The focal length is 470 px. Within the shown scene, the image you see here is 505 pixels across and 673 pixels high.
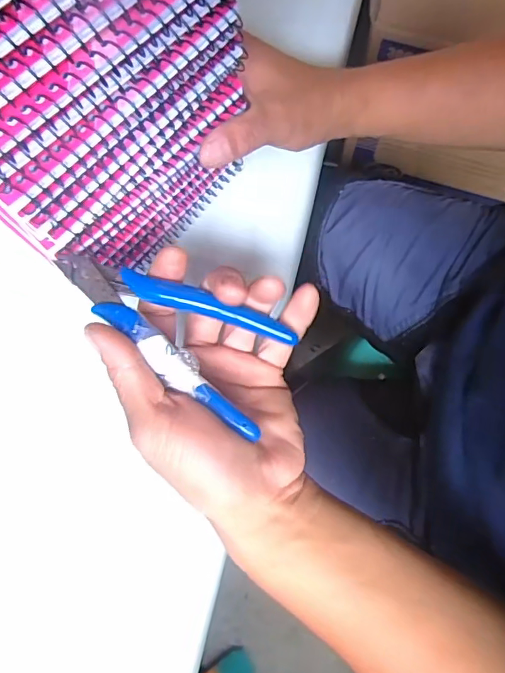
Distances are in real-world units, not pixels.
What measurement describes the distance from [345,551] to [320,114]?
24.0 centimetres

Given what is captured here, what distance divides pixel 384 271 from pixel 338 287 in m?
0.051

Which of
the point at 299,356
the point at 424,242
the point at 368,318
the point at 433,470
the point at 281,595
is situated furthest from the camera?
the point at 299,356

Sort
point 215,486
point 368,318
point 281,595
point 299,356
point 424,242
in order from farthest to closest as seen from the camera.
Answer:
1. point 299,356
2. point 368,318
3. point 424,242
4. point 281,595
5. point 215,486

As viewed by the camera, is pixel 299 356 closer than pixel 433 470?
No

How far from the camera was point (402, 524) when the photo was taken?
14.49 inches

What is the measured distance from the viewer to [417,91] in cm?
28.1

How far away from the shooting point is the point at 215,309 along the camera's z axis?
22.9cm

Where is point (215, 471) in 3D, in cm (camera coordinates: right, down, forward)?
(-1.5, 5.5, 19.5)

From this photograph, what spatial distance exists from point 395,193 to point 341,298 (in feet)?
0.386

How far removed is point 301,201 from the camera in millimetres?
328

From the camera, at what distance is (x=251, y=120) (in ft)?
0.829

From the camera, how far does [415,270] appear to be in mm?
440

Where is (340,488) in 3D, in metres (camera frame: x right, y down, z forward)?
(0.072, 0.124, 0.387)

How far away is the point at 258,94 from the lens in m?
0.259

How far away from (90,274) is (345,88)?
0.190 m

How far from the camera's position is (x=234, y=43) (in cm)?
22.1

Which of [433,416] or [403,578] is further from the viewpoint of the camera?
[433,416]

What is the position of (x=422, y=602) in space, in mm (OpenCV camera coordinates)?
(79, 123, 219)

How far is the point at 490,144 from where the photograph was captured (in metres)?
0.292

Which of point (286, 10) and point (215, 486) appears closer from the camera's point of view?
point (215, 486)

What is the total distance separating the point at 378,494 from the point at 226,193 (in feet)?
0.853

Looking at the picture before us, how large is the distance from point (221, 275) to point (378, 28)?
0.446 m
